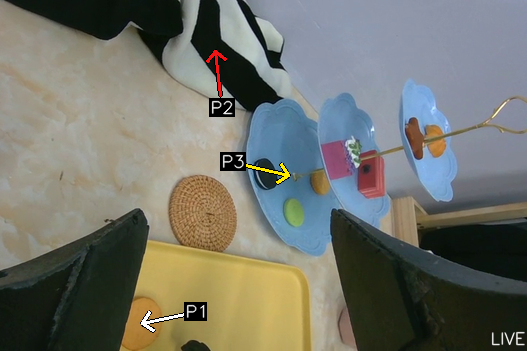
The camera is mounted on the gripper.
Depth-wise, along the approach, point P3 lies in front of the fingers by 25 centimeters.
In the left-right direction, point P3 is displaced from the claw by 8 centimeters right.
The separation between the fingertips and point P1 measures 19 centimeters.
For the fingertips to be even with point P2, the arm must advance 30 centimeters.
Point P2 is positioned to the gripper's left.
